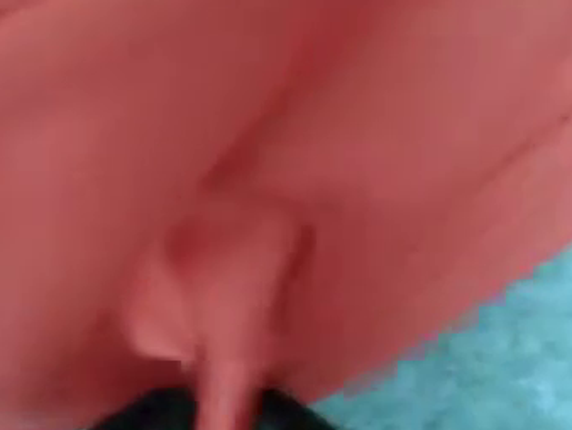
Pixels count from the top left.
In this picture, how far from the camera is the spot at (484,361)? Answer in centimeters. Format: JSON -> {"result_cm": 12.3}
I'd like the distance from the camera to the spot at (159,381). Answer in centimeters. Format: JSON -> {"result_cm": 12.7}
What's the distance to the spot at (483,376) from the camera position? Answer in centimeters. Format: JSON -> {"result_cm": 12.4}
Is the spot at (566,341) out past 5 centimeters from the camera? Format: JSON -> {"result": true}
